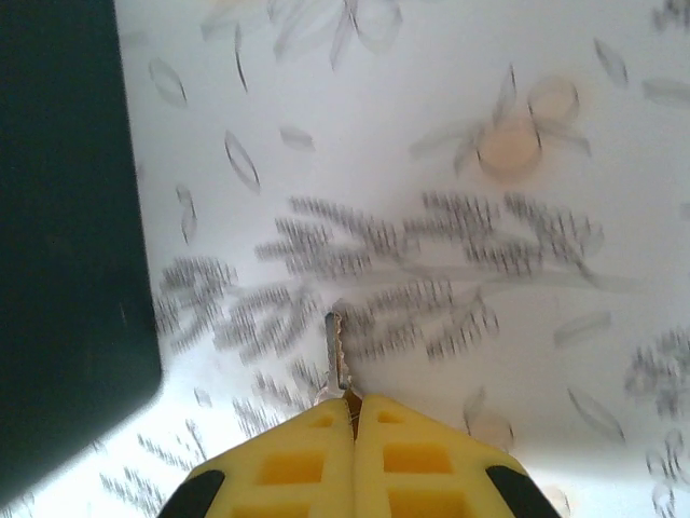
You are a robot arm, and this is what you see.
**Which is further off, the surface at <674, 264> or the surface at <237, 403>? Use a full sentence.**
Of the surface at <674, 264> and the surface at <237, 403>, the camera is farther from the surface at <237, 403>.

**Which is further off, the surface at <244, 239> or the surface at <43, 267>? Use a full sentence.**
Of the surface at <244, 239> and the surface at <43, 267>, the camera is farther from the surface at <244, 239>.

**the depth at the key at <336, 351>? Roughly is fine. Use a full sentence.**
Looking through the camera, the key at <336, 351> is about 4 in away.

